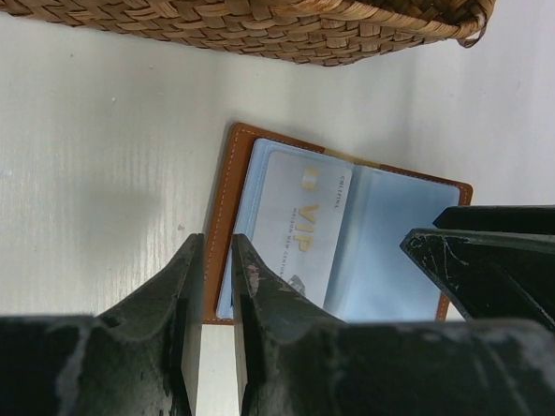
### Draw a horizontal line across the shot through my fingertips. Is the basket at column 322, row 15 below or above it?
In the shot, the basket at column 322, row 15 is above the fingertips.

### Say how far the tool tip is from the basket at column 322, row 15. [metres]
That's about 0.087 meters.

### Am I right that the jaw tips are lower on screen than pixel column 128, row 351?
No.

